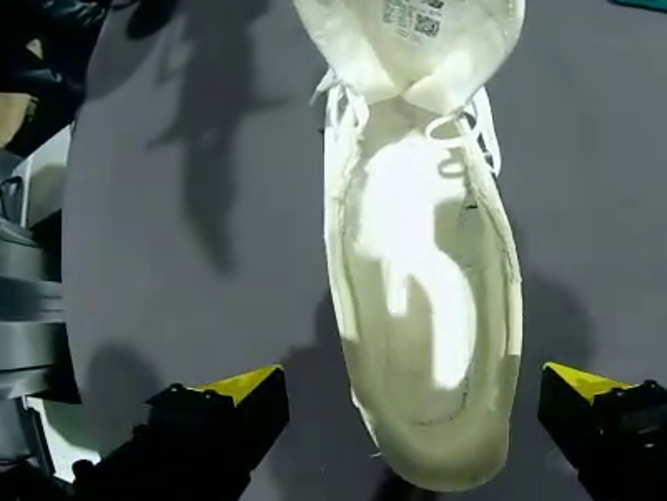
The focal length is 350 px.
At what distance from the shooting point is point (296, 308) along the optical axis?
234 millimetres

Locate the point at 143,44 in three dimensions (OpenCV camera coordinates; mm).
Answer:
(-234, -227, 313)

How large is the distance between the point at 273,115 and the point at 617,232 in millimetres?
272

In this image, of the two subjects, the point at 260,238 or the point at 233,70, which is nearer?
the point at 260,238

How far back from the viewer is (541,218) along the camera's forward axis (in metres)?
0.206

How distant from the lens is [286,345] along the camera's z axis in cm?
23.2

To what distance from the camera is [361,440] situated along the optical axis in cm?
21.4

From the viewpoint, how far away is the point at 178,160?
0.272 metres

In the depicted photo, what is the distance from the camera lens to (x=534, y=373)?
194mm

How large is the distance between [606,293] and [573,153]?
0.105 meters

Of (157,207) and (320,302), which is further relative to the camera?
(157,207)

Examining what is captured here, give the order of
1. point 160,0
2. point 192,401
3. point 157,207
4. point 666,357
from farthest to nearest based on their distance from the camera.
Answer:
point 160,0 → point 157,207 → point 666,357 → point 192,401

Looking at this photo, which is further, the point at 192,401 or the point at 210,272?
the point at 210,272

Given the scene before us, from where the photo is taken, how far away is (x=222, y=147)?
26.3cm

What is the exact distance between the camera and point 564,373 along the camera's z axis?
0.273 ft

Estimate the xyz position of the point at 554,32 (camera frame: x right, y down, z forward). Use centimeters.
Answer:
(17.9, -19.3, 21.8)

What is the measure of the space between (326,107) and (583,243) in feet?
0.683

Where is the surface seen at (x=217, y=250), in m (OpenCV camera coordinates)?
(-0.087, 0.000, 0.252)

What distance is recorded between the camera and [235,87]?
270mm

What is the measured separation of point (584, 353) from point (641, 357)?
0.175 ft

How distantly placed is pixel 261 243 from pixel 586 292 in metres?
0.227

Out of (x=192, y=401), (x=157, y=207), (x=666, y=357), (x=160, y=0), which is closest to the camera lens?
(x=192, y=401)

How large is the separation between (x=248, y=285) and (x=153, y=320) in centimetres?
9.6
